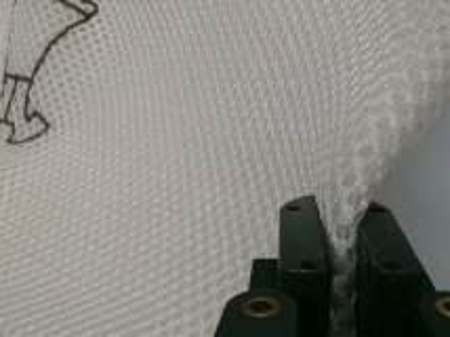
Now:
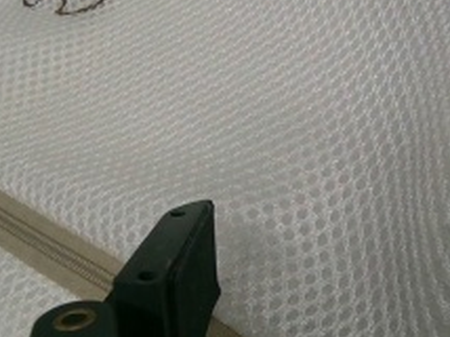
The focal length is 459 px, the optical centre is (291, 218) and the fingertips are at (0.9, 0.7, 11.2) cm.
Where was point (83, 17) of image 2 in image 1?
[29, 146]
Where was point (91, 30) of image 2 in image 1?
[36, 159]
